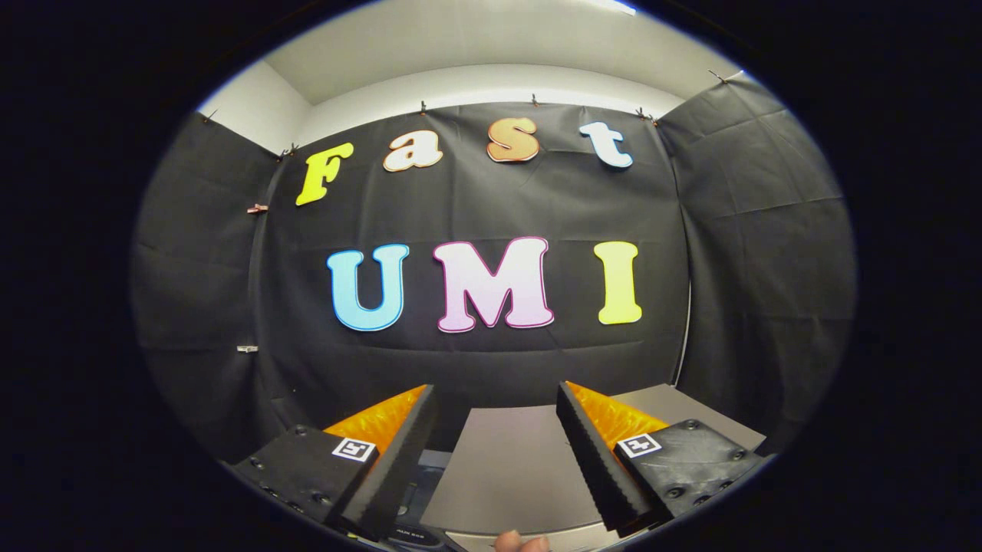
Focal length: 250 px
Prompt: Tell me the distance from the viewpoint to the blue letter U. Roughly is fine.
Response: approx. 0.79m

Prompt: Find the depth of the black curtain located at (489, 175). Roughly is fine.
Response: approx. 0.82m

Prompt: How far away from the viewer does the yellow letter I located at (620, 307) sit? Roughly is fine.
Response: approx. 0.76m

